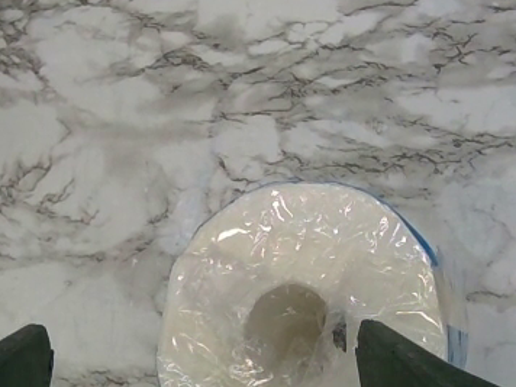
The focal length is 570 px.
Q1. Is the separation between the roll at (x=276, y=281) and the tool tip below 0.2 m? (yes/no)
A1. yes

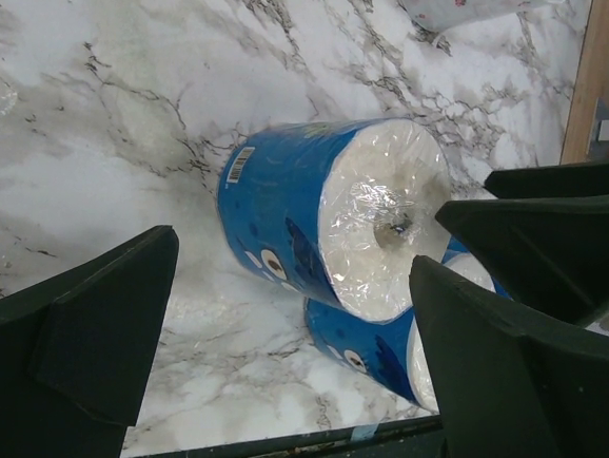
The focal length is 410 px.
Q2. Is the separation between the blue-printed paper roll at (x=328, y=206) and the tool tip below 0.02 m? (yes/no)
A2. no

